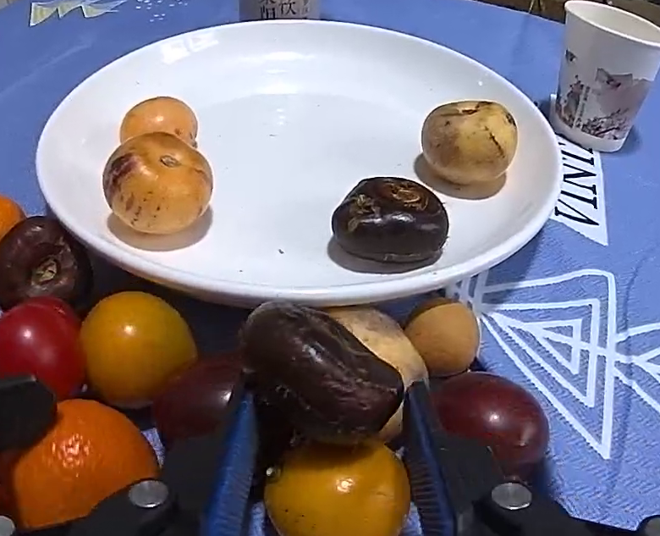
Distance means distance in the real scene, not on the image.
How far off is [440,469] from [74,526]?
6.6 centimetres

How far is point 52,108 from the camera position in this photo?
0.314 metres

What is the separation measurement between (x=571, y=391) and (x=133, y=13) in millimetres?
512

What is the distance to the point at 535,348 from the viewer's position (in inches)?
7.46

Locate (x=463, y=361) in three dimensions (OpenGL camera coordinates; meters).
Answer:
(0.044, -0.031, -0.167)

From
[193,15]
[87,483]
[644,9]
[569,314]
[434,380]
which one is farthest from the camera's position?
[644,9]

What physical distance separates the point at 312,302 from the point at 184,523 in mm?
90

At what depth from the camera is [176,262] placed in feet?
0.654

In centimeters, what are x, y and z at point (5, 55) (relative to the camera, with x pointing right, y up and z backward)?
(-30.6, 20.0, -39.3)

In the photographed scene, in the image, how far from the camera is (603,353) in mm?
186

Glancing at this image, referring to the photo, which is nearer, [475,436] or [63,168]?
[475,436]

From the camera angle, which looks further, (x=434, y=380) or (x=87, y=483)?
(x=434, y=380)

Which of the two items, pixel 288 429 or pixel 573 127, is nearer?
pixel 288 429

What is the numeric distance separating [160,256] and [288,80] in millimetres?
171

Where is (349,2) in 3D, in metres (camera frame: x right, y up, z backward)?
(0.018, 0.258, -0.462)

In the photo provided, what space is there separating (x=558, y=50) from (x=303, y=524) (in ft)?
1.470

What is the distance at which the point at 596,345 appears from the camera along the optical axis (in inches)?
7.44

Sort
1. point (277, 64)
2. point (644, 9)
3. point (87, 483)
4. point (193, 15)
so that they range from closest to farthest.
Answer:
point (87, 483)
point (277, 64)
point (193, 15)
point (644, 9)

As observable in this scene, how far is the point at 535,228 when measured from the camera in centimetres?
18.6

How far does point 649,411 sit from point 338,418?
0.133 metres

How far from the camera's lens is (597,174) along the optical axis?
279 mm

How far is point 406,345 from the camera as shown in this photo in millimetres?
157

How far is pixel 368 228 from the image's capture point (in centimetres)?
19.3
